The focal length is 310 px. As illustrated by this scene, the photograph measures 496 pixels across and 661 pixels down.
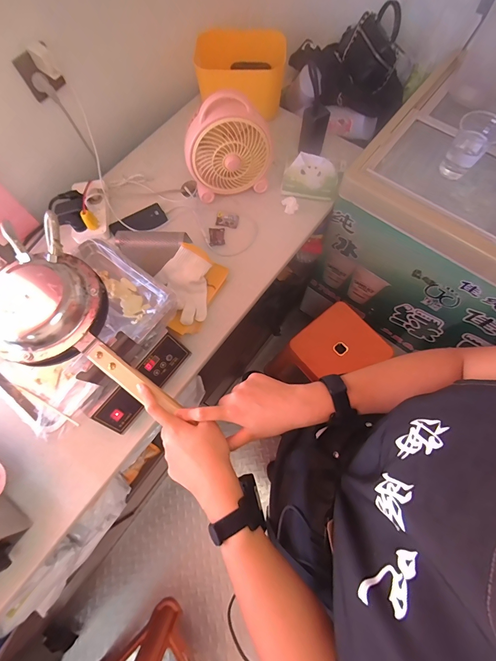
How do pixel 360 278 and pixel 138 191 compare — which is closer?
pixel 138 191

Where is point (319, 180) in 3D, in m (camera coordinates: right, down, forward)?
(0.187, -0.394, 0.805)

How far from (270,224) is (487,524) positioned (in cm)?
77.9

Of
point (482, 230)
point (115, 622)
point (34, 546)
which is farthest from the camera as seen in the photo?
point (115, 622)

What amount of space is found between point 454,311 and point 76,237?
1037mm

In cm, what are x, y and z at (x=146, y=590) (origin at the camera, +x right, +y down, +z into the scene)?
(-39.7, 101.9, 119.7)

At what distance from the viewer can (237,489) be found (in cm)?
36.9

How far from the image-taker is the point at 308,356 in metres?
1.05

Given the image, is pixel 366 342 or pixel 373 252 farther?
pixel 366 342

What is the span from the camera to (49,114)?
0.76 metres

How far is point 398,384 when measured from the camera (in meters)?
0.39

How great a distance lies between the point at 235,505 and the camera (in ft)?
1.15

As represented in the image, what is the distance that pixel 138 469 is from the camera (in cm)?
96.3

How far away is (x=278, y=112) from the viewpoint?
0.96 m

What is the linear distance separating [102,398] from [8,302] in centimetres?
22.3

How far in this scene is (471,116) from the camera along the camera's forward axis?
2.134 ft

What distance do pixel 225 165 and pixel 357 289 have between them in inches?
23.77

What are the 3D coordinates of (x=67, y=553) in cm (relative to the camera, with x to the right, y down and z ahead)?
(-46.3, 57.4, 78.5)

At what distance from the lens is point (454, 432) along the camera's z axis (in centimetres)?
25.2

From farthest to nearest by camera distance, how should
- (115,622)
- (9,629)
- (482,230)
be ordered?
(115,622)
(9,629)
(482,230)

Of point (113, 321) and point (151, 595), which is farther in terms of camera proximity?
point (151, 595)

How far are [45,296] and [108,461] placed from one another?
357 mm

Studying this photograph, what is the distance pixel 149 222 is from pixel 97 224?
0.424 feet
